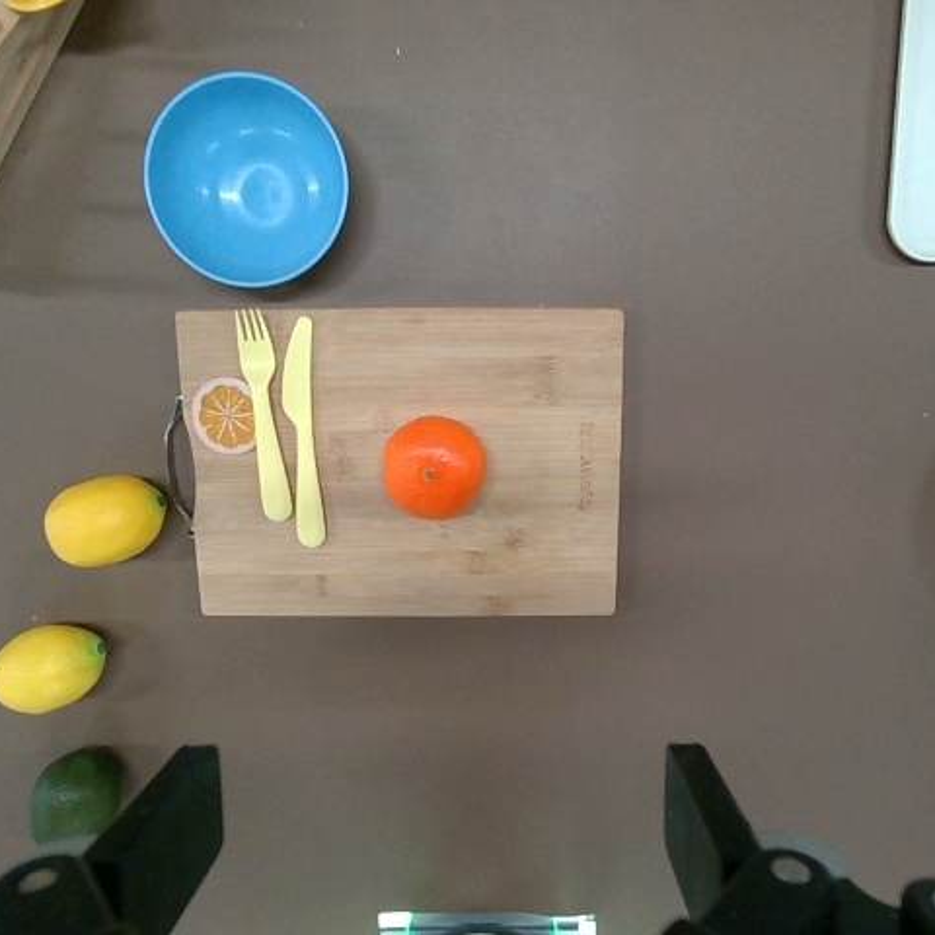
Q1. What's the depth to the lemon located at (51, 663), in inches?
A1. 22.0 in

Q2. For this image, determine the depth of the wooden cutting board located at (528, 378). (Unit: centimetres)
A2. 56.0 cm

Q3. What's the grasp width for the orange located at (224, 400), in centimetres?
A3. 4.6 cm

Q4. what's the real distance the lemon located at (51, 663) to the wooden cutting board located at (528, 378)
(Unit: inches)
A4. 16.3 in

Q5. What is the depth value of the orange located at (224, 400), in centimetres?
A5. 55.9 cm

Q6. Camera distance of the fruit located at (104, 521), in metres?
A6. 0.537 m

